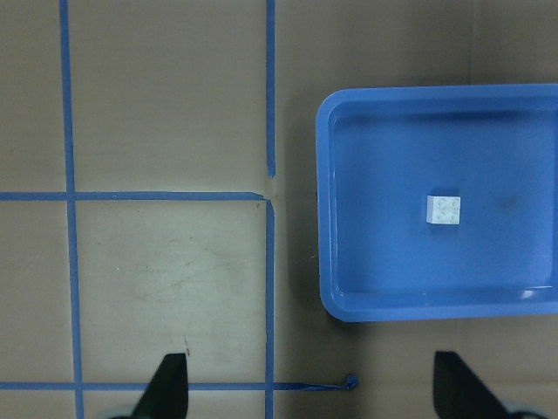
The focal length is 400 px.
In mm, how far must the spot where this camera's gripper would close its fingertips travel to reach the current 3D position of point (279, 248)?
337

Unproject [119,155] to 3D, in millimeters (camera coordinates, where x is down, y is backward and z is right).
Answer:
(-66, -484, -193)

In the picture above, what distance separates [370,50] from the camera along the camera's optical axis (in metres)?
0.476

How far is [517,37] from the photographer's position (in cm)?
47.6

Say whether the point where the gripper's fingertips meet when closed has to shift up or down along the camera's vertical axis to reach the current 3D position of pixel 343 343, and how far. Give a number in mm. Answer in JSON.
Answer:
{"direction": "down", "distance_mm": 109}

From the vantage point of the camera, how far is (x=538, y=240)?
0.498 meters

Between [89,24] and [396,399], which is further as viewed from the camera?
[396,399]

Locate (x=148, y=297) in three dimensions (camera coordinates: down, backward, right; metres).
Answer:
(0.106, -0.500, -0.164)

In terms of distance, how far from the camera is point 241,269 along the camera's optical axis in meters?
0.498

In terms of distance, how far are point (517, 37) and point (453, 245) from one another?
0.257 meters

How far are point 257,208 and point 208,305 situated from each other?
13.5cm

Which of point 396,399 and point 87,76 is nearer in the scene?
point 87,76

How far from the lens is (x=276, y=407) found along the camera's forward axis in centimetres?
51.5

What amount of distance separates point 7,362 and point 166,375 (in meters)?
0.509

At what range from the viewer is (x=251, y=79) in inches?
18.82

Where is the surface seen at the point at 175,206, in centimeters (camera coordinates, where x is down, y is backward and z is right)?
(-0.6, -49.1, -12.8)

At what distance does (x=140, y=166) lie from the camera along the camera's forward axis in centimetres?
48.6

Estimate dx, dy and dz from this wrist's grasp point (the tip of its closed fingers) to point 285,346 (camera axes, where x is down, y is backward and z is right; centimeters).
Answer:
(11.3, -34.7, -0.7)

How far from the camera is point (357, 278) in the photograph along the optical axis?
50.0cm

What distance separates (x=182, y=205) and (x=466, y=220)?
34.7 centimetres

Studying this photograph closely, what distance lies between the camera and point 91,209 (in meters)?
0.490

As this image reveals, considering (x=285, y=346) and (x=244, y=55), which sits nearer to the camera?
(x=244, y=55)

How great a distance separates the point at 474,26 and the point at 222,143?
327mm

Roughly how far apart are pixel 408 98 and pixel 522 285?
274mm

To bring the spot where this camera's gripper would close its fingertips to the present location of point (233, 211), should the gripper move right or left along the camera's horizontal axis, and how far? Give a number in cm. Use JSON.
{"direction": "left", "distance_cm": 7.1}
